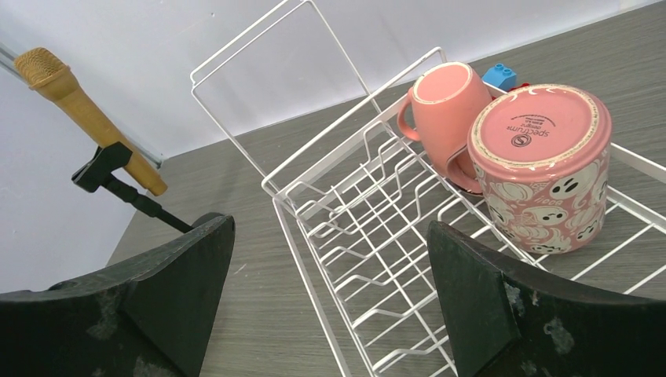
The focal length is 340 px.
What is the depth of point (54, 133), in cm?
75.4
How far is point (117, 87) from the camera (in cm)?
75.1
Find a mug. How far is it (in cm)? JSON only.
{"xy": [539, 133], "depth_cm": 22.5}
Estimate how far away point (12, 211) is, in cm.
67.3
